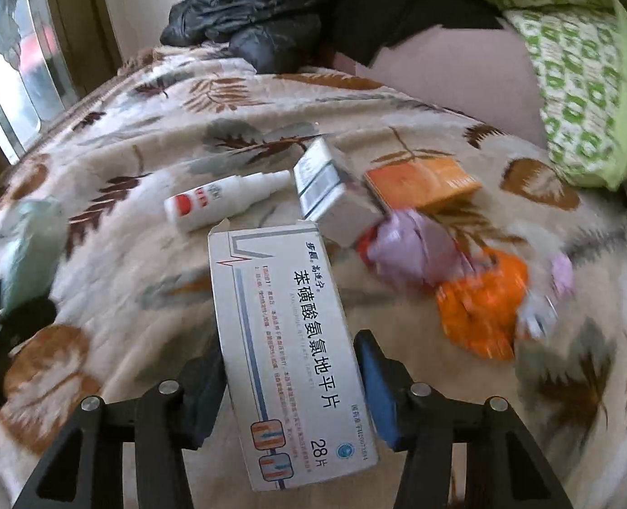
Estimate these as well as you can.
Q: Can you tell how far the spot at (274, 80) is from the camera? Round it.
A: 0.37m
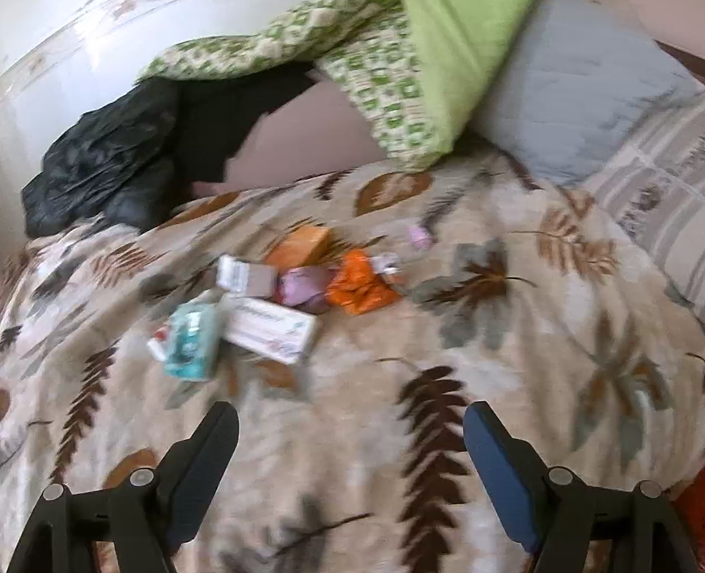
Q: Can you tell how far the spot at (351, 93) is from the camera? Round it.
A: 0.57m
